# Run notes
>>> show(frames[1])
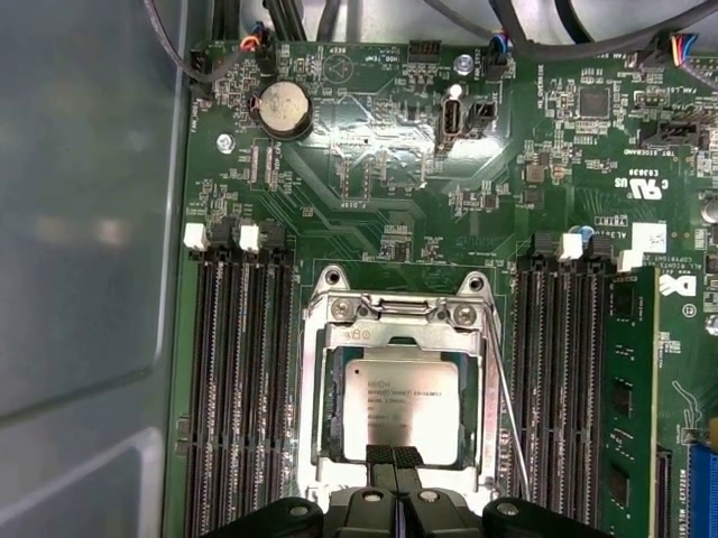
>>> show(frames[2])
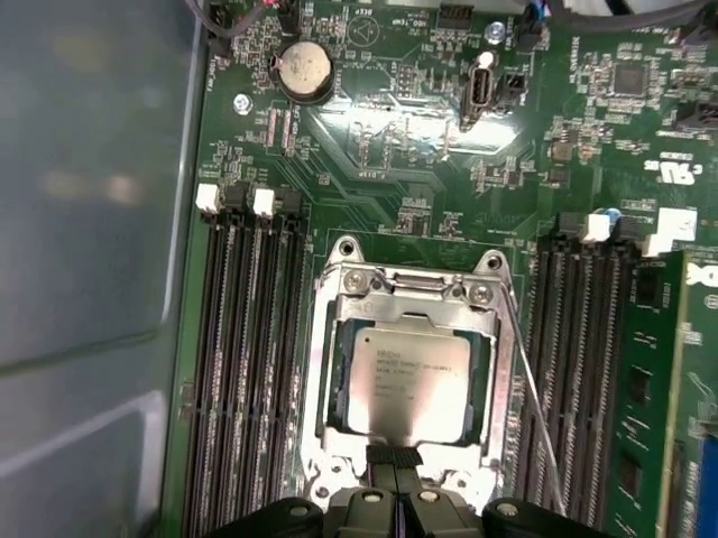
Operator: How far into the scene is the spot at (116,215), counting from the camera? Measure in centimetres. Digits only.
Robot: 13.2
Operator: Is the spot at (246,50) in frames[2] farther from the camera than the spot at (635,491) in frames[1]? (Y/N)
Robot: Y
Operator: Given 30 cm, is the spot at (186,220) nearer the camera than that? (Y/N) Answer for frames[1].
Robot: Y
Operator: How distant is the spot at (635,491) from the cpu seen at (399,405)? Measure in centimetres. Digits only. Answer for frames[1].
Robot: 8.1
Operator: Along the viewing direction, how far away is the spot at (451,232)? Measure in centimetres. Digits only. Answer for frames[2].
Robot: 16.9
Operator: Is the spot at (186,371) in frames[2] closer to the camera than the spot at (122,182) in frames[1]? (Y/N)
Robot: N
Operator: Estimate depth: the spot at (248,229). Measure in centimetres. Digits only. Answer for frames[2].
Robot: 16.5
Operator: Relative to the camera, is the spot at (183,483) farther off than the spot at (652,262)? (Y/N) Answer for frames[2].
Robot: Y
